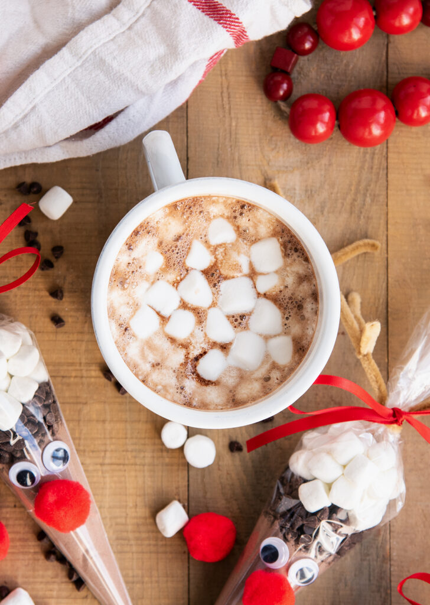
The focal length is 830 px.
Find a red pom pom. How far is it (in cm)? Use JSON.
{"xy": [62, 504], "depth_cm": 33.8}
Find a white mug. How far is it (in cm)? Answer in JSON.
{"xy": [229, 189], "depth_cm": 31.3}
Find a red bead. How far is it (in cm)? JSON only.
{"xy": [367, 117], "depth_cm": 35.0}
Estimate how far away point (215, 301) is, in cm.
33.2
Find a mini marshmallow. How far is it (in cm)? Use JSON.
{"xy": [247, 351], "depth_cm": 33.1}
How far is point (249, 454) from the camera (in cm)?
36.9
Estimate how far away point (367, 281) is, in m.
0.371
